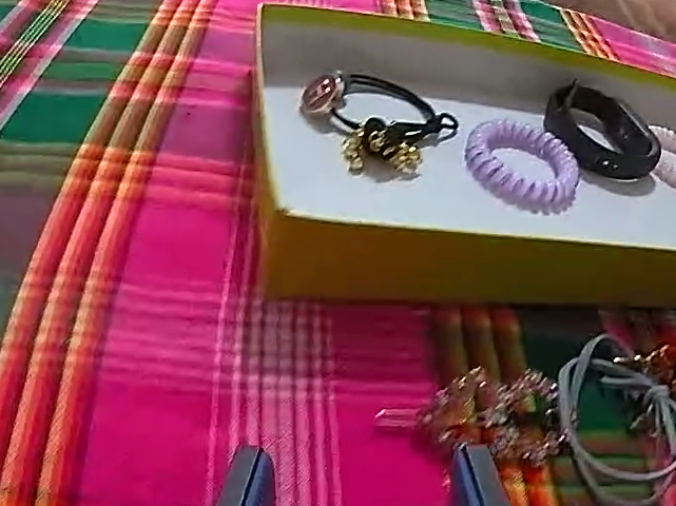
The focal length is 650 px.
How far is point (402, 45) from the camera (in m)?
0.295
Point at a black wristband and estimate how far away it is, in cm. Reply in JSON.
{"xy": [630, 155], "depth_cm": 28.1}
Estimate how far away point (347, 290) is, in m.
0.198
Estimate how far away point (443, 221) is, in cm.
23.8
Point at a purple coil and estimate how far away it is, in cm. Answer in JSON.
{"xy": [489, 170], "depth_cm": 25.7}
